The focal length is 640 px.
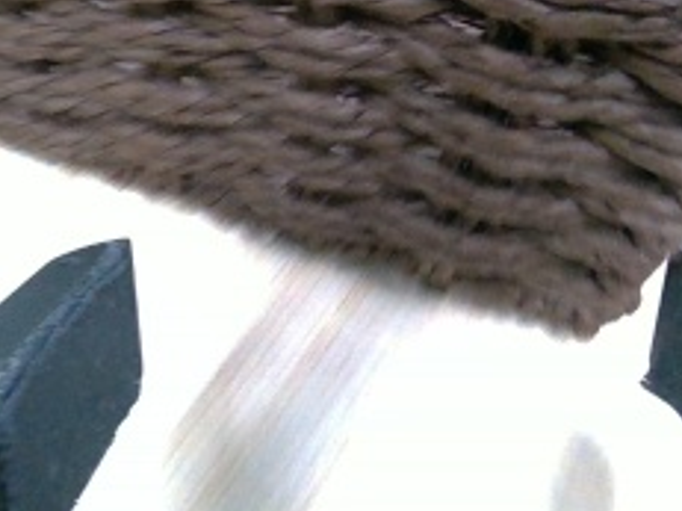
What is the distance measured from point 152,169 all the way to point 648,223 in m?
0.09

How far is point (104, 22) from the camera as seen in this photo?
0.10m

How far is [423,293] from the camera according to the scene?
127mm

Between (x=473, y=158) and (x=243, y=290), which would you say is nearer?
(x=473, y=158)

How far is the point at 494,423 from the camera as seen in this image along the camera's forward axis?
11.5 cm

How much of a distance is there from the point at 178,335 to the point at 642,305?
0.290 ft

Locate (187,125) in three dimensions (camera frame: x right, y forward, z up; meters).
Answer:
(-0.028, 0.116, 0.024)

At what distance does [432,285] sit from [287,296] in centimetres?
2.9

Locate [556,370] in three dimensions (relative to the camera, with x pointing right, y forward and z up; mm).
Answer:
(40, 120, -21)

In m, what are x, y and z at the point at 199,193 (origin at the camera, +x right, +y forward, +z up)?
(-0.030, 0.134, 0.013)

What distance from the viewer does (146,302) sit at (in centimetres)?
12.6

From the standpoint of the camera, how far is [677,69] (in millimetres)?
73

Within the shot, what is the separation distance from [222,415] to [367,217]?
1.74 inches

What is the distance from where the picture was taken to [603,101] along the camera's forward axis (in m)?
0.08

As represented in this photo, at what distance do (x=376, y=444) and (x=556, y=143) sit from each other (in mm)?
60

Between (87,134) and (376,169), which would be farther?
(87,134)

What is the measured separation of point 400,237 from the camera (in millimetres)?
118

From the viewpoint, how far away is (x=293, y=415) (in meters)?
0.12

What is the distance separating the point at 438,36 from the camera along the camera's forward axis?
0.08 m

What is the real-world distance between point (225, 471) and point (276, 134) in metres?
0.06
